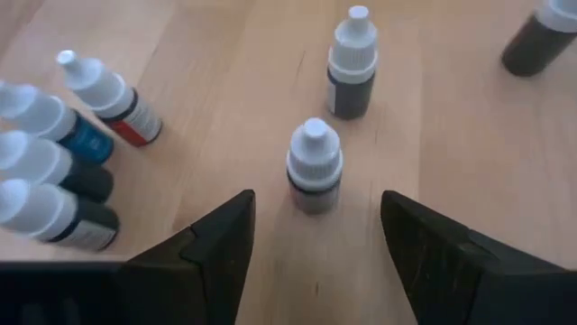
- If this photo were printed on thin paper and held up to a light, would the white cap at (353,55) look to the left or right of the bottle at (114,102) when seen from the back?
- Left
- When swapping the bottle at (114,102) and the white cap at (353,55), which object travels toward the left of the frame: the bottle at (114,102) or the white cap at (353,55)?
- The white cap
